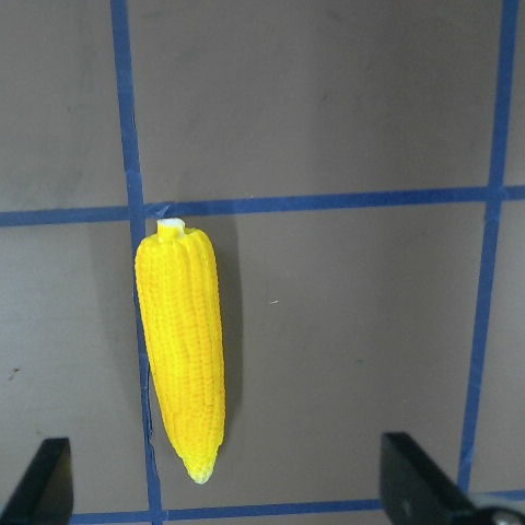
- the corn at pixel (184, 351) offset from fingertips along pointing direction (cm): 14.9
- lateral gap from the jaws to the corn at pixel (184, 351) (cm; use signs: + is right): -1.3
